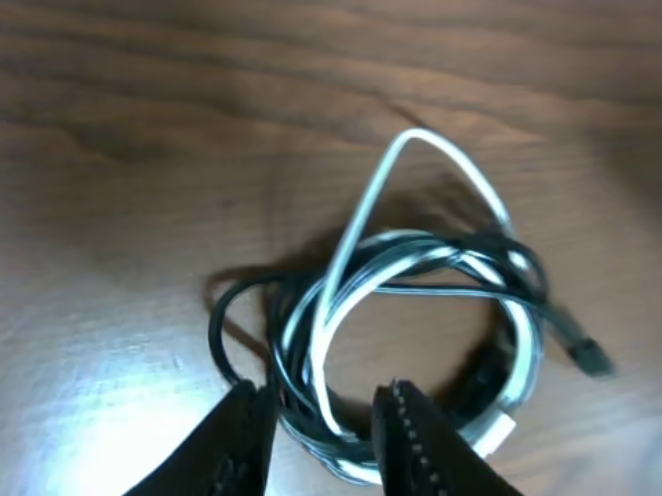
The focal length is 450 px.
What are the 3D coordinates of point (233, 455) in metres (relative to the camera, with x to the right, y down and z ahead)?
(-0.015, 0.033, 0.070)

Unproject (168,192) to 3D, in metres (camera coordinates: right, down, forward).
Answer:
(-0.057, -0.020, 0.157)

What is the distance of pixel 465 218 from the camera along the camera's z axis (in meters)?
0.209

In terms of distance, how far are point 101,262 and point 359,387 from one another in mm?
114

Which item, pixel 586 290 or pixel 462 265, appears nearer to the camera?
pixel 462 265

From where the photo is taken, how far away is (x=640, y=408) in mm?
274

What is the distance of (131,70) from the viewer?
0.488ft

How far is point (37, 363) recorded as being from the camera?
0.145 metres

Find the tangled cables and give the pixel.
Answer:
(447, 262)

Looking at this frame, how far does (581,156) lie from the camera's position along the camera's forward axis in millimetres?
235

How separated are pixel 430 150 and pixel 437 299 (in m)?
0.067

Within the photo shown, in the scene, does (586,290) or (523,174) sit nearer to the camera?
(523,174)

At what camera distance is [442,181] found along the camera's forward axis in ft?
0.662

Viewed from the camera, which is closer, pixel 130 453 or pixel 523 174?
pixel 130 453

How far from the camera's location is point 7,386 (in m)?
0.142

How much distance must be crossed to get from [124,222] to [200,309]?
0.133 feet

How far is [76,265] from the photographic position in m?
0.147

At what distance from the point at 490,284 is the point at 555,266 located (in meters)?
0.058
